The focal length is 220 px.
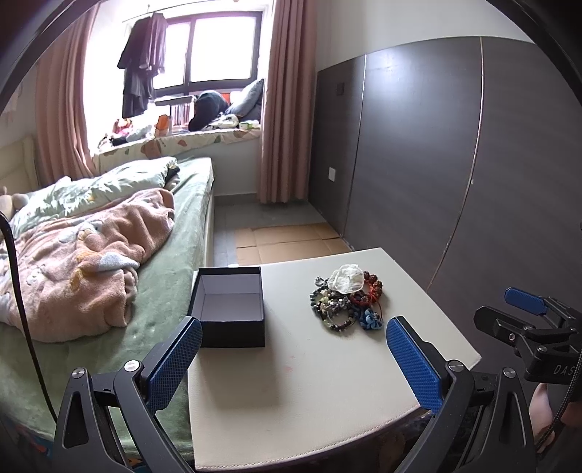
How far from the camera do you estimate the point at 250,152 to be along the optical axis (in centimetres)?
167.3

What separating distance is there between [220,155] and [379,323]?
1720 mm

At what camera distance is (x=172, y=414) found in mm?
192

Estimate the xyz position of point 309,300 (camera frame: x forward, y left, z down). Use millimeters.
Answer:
(387, -30, 84)

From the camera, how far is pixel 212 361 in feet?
0.880

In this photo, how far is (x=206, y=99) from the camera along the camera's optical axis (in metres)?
1.561

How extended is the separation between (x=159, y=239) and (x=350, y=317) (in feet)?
1.549

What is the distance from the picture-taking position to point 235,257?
1244 millimetres

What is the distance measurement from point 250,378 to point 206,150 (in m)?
1.742

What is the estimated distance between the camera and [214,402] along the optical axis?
0.218m

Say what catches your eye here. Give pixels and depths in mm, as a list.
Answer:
- bed (172,267): 434 mm
- open black box (229,309): 348 mm
- white table (319,396): 239 mm
- dark panelled wall (437,164): 653 mm

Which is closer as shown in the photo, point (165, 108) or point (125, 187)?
point (125, 187)

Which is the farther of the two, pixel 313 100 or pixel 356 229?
pixel 313 100

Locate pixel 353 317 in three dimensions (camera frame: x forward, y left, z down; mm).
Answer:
(352, -101, 106)

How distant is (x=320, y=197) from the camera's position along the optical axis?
68.77 inches

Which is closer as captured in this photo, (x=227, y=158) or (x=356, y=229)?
(x=356, y=229)

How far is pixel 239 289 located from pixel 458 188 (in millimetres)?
743

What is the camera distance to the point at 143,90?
4.493ft
